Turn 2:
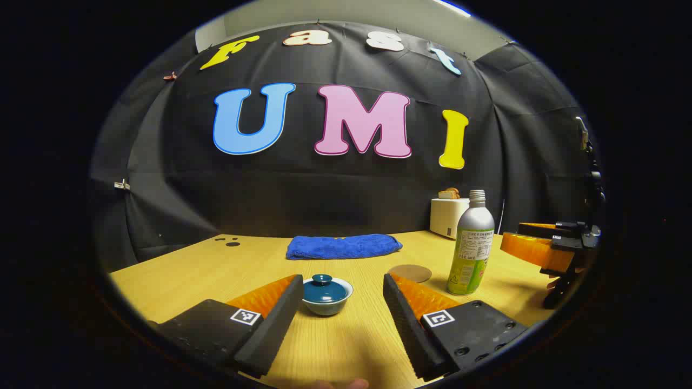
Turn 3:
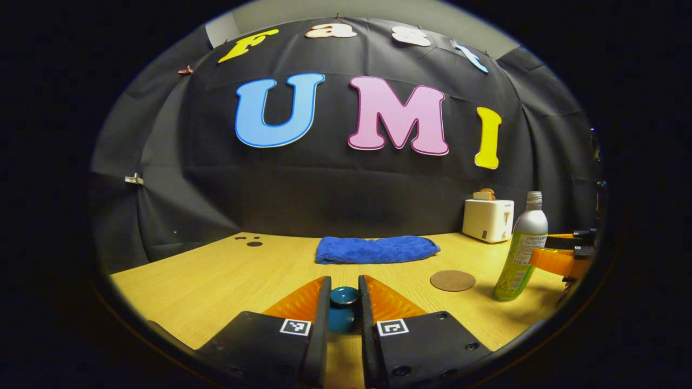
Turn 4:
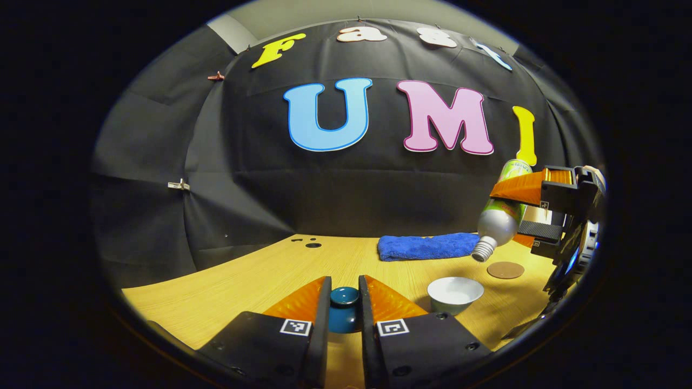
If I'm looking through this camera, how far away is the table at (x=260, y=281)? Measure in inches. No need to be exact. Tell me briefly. About 11 in.
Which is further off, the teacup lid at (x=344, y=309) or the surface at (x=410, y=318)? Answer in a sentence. The teacup lid at (x=344, y=309) is farther.
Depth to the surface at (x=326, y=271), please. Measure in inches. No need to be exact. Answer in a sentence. I'd say 14 in.
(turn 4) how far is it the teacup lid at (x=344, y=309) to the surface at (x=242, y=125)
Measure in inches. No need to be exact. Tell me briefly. approx 30 in
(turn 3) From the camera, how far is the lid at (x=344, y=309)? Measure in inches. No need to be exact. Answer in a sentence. The camera is 4 in from the lid at (x=344, y=309).
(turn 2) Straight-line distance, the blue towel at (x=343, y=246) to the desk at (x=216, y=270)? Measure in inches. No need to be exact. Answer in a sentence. That's roughly 15 in.
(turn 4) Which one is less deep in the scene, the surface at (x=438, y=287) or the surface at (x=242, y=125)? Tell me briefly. the surface at (x=438, y=287)
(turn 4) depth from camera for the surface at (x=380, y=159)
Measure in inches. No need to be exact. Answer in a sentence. I'd estimate 22 in.
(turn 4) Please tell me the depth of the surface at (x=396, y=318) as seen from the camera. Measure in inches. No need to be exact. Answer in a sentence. That's 3 in.
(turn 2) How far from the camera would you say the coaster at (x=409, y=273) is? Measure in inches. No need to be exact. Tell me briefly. Roughly 13 in from the viewpoint.
